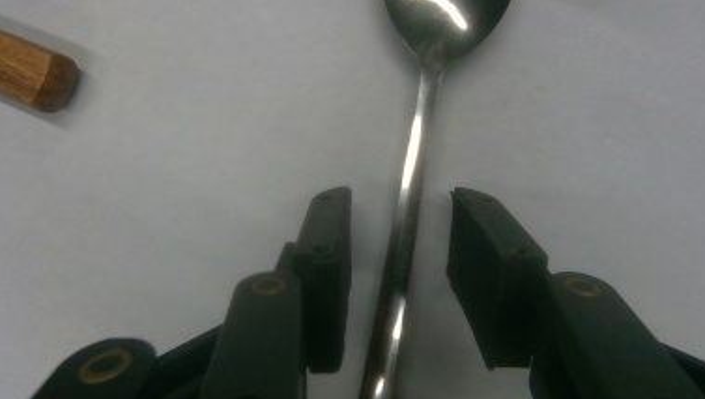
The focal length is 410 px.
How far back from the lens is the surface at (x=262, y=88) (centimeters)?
11.5 centimeters
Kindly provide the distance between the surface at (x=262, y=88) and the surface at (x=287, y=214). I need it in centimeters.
3.6 centimeters
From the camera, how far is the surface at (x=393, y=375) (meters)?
0.112 meters
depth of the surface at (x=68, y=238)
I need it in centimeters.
11.7 centimeters
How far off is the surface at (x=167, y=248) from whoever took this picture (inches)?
4.6 inches
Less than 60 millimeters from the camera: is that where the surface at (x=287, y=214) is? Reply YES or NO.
NO
